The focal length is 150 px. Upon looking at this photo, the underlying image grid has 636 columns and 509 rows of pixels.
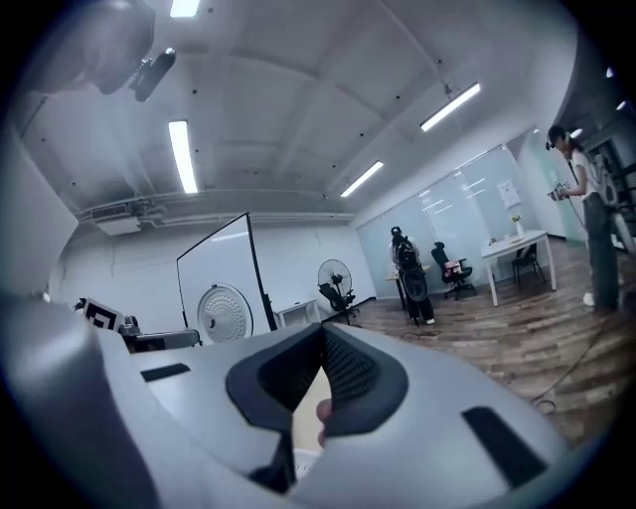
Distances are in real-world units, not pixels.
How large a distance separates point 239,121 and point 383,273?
4.735m

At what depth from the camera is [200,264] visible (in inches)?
42.56

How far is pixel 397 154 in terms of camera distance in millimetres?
3270

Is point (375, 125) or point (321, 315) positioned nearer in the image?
point (375, 125)

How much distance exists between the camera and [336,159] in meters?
3.367

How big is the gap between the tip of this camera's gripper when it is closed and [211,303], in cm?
56.7

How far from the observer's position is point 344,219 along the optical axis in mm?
4620

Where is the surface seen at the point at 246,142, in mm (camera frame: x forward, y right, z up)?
(2213, -1424, 1976)

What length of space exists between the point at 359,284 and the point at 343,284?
5.553 feet

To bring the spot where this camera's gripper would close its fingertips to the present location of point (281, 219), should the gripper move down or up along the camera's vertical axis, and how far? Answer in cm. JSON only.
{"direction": "up", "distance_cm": 78.9}

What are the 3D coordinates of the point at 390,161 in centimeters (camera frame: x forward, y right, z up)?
(348.9, 174.1, 238.5)

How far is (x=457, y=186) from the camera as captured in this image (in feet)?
7.652

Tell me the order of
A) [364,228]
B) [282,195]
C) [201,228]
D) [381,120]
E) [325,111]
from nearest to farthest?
[325,111] < [381,120] < [201,228] < [282,195] < [364,228]

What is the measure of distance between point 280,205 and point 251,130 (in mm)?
1871

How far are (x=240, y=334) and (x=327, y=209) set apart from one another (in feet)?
14.078

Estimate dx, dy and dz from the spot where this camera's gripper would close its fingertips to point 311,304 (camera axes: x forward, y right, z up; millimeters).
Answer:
(3377, -313, -1249)

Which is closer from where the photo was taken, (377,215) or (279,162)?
(279,162)

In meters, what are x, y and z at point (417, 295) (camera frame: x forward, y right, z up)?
(1.948, 1.361, -0.662)

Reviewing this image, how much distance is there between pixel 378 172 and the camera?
3.845 m

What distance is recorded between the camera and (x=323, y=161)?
10.917ft

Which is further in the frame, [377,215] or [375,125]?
[377,215]

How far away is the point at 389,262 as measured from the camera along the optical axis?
12.928 ft

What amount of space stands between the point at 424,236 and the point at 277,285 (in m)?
3.536

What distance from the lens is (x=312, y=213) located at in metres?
3.663

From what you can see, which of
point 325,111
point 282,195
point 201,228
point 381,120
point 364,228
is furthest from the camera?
point 364,228

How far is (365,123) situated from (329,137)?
0.797 metres

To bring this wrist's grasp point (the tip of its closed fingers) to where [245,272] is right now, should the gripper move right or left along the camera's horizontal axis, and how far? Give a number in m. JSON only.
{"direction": "left", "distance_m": 0.509}
